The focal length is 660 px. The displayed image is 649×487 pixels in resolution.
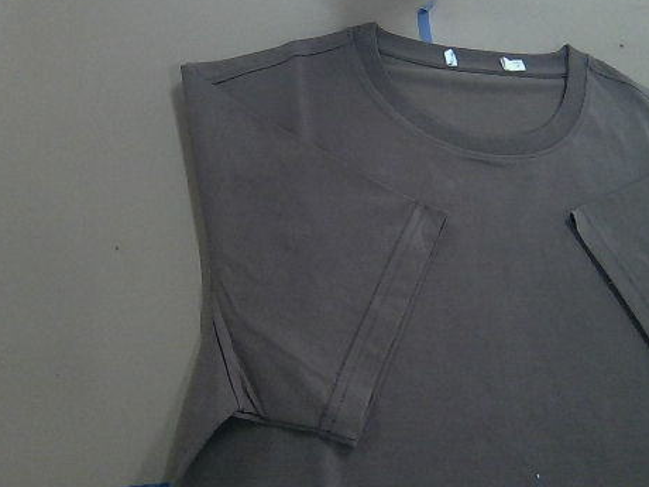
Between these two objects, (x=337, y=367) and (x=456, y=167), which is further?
(x=456, y=167)

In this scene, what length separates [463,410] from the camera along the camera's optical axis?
39.9 cm

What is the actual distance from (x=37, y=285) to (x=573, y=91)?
1.389 ft

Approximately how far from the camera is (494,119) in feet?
1.648

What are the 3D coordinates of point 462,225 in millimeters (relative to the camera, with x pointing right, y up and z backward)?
(95, 13, -454)

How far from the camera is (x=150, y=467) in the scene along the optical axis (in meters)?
0.346

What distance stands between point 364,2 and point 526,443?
0.348 m

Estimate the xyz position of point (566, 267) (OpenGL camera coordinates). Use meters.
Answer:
(0.169, -0.017, -0.459)

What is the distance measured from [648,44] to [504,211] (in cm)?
24.6

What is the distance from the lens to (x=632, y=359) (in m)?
0.441

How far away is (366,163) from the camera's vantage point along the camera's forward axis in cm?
45.9

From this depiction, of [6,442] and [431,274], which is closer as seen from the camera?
[6,442]

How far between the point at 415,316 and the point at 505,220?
0.346ft

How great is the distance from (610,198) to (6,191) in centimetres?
41.8

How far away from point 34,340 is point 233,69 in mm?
226

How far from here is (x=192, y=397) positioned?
1.201ft

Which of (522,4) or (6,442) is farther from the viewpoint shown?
(522,4)

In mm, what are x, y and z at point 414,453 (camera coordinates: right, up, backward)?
(52, -122, -381)

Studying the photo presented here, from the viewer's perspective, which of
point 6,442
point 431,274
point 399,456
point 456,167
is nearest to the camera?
point 6,442

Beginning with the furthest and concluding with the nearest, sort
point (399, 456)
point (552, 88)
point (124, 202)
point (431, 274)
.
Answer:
1. point (552, 88)
2. point (431, 274)
3. point (124, 202)
4. point (399, 456)

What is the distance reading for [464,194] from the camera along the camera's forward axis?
46.6 cm

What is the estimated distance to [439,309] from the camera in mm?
423

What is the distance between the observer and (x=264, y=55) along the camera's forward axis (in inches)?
18.79
